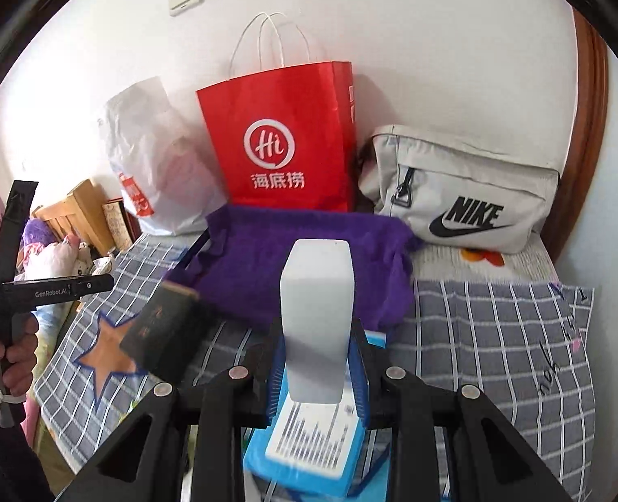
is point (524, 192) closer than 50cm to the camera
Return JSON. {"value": true}
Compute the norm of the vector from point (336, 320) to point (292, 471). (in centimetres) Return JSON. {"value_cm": 14.9}
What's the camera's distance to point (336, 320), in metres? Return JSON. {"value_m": 0.102}
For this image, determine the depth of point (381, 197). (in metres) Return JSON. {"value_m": 0.388}
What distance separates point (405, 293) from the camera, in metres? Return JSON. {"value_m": 0.281}
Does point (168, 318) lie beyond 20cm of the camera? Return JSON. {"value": true}
